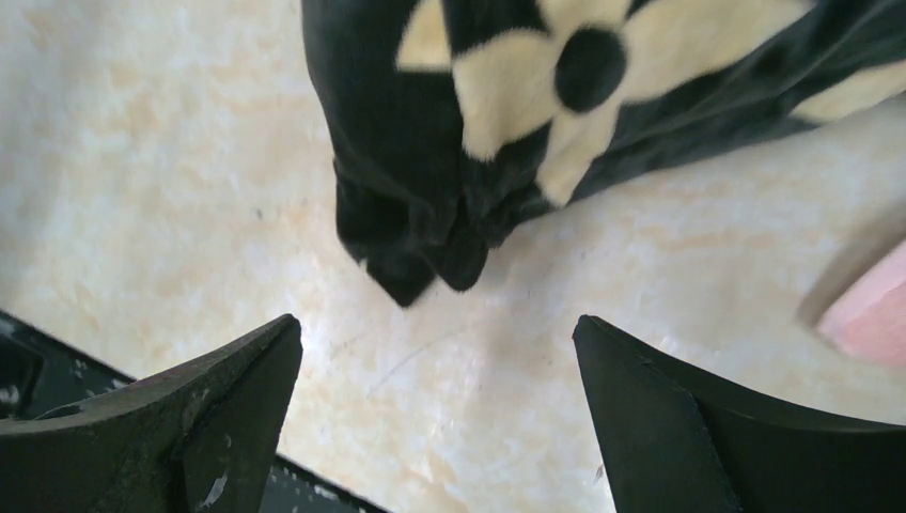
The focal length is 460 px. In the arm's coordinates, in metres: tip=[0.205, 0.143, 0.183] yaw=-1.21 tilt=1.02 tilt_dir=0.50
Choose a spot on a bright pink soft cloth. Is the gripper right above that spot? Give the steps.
Bright pink soft cloth: at (863, 323)
Where the gripper would land: (503, 323)
Error right in the picture ≈ 0.205 m
Error up in the picture ≈ 0.000 m
Picture right, in the arm's axes = (cos(yaw), sin(yaw)) = (cos(-1.21), sin(-1.21)) = (0.353, -0.936)
Picture up, in the arm's axes = (-sin(yaw), cos(yaw)) = (0.936, 0.353)
Move = error right × picture right + error up × picture up = 0.205 × (0.353, -0.936) + 0.000 × (0.936, 0.353) = (0.072, -0.192) m
Target = tip + move = (0.205, 0.143) + (0.072, -0.192) = (0.277, -0.049) m
Length of the move = √(0.072² + (-0.192)²) = 0.205 m
Lined up (within 0.02 m)? 0.205 ≥ 0.02, so no
